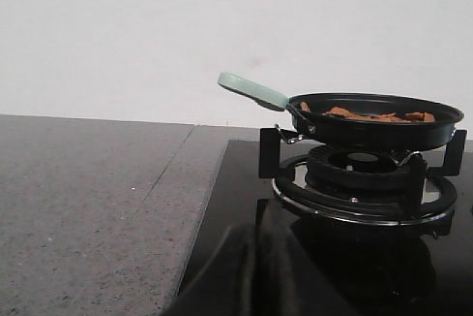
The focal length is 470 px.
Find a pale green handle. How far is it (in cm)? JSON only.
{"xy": [252, 91], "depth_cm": 37.9}
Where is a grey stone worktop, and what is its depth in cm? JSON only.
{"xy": [61, 222], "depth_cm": 39.0}
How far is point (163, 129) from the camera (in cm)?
70.4
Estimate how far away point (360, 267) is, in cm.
33.5
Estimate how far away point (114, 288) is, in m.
0.30
